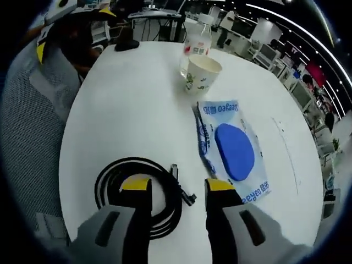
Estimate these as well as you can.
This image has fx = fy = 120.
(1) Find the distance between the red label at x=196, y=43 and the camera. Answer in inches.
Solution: About 7.9 in.
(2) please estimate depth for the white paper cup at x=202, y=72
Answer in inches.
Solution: That's 7.5 in.
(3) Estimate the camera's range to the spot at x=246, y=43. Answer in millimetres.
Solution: It's about 2505 mm away.
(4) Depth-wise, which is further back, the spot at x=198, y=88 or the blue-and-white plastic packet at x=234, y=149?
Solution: The spot at x=198, y=88 is further away.
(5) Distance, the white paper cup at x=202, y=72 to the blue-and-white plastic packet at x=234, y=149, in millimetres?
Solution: Just about 150 mm.
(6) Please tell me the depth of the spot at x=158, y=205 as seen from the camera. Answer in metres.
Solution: Roughly 0.134 m.
